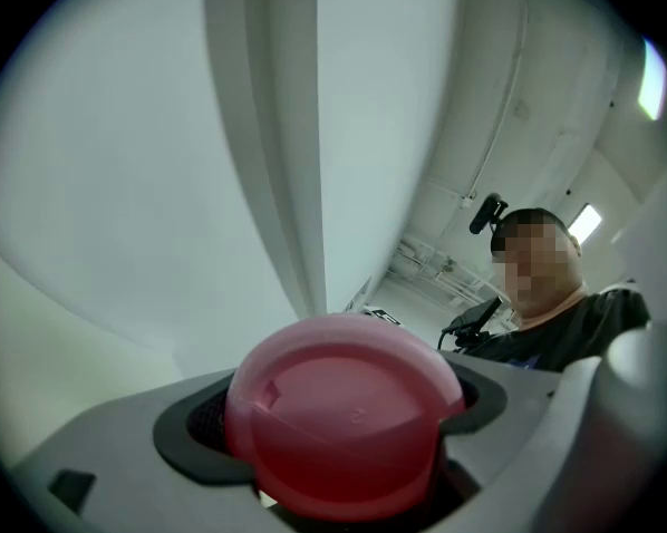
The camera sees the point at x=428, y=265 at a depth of 239.4 cm.
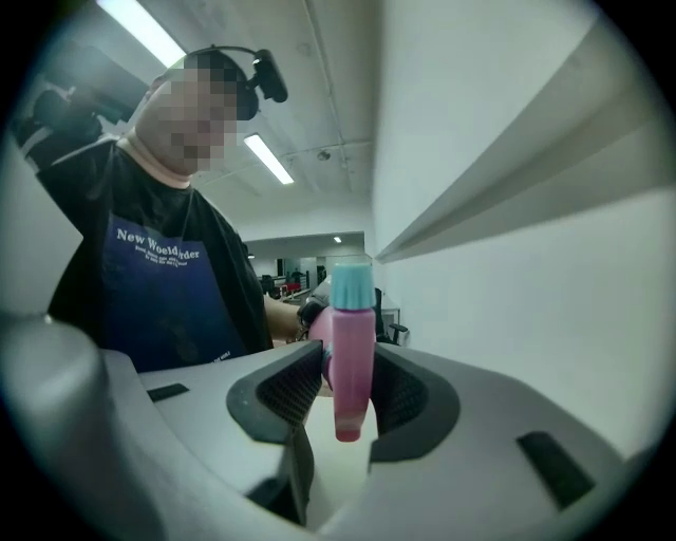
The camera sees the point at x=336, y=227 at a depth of 354.0 cm.
